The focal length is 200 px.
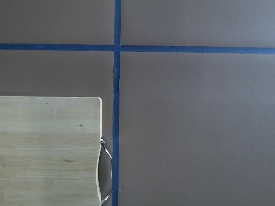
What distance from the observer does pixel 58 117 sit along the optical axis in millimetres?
307

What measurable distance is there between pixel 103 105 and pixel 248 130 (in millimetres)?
242

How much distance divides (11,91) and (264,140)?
0.421 metres

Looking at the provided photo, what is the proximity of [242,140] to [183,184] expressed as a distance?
0.402ft

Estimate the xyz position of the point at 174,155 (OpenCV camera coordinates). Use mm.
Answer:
(60, 87, 326)

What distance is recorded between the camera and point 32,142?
1.006 ft

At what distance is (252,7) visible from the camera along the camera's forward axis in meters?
0.322

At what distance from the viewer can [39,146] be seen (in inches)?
12.10

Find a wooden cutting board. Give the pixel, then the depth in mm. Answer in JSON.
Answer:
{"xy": [47, 150], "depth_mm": 308}

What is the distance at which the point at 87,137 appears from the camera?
309 millimetres

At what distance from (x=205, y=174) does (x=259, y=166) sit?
9.1cm

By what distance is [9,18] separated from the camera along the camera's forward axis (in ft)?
1.033

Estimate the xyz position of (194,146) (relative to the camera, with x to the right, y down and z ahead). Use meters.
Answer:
(0.093, 0.072, 0.326)

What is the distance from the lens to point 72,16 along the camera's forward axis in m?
0.317

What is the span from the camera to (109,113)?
0.321 metres
